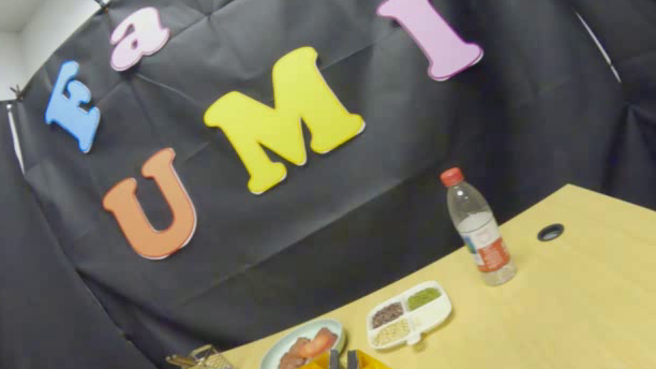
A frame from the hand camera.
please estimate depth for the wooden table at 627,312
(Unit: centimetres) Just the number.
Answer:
26.8
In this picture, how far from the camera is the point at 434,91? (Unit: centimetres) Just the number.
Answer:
84.6
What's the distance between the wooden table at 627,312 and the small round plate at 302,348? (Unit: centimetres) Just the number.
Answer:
60.2
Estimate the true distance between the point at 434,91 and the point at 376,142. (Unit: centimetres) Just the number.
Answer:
21.9
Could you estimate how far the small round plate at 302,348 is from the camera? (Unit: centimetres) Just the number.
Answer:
64.4
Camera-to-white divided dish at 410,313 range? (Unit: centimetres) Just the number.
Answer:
57.7
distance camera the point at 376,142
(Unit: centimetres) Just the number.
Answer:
88.8
